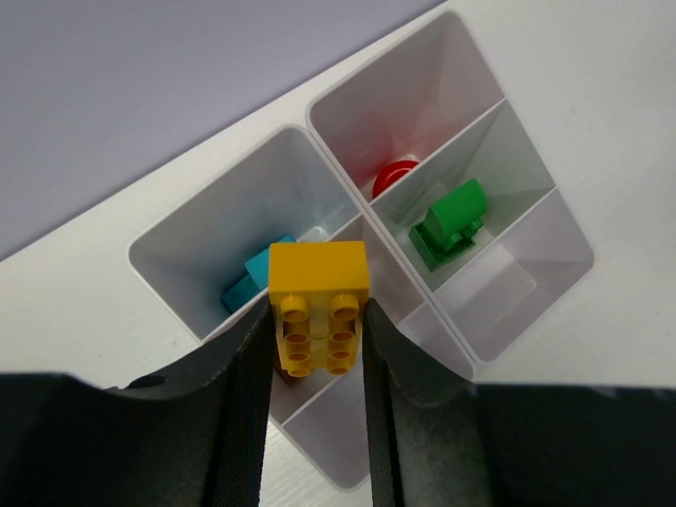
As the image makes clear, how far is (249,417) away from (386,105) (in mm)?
187

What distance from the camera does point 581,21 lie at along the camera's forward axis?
0.35m

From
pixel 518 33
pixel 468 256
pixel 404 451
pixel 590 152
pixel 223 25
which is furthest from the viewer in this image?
pixel 518 33

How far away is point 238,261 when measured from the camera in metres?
0.26

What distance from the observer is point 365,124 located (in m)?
0.23

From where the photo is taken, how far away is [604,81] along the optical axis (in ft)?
1.10

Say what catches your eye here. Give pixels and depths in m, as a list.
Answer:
- yellow brick [318,290]: 0.130 m

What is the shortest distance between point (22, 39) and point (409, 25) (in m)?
0.29

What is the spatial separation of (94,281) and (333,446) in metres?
0.21

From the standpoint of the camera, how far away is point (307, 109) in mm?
182

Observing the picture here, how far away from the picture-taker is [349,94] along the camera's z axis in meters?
0.20

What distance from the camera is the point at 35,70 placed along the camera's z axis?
214mm

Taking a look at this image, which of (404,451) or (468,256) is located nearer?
(404,451)

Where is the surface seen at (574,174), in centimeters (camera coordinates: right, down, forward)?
(18.4, -6.3, 31.7)

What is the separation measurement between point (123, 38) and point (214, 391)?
0.23 m

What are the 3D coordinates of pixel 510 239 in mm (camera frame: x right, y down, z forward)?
(122, -12, 288)

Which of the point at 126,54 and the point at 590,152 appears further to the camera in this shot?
the point at 590,152

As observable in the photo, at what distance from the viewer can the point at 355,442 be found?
268 millimetres
